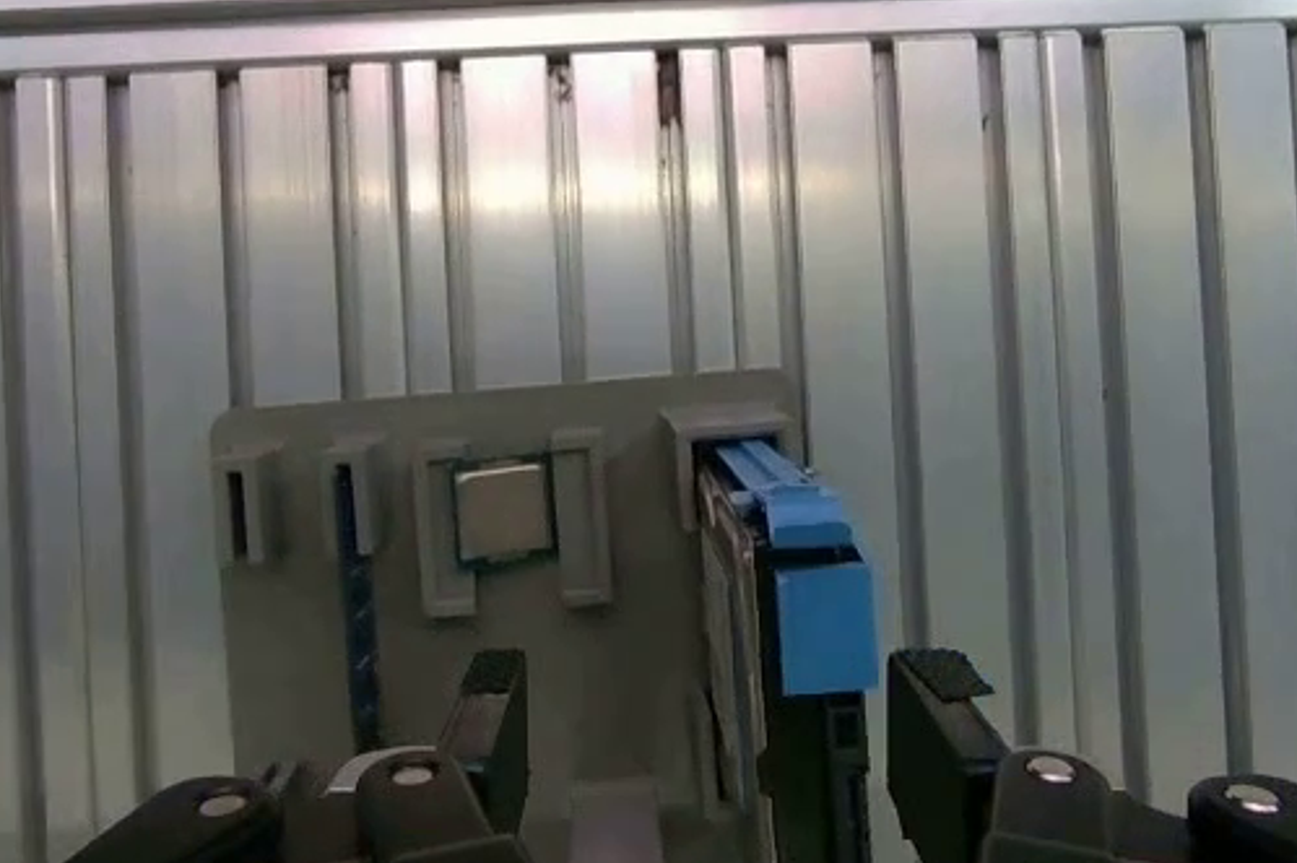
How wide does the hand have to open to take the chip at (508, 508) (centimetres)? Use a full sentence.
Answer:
The span of the chip at (508, 508) from edge to edge is 3.2 centimetres.
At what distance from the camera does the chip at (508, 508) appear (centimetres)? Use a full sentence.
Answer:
The z-distance from the camera to the chip at (508, 508) is 35.5 centimetres.
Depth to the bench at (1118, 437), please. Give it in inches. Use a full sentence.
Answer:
The bench at (1118, 437) appears at a camera distance of 15.2 inches.
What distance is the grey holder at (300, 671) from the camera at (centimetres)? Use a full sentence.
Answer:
The distance between the lens and the grey holder at (300, 671) is 35.8 centimetres.
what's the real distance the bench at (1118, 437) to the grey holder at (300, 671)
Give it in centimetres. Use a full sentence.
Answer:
A string stretched from the bench at (1118, 437) to the grey holder at (300, 671) would measure 30.9 centimetres.
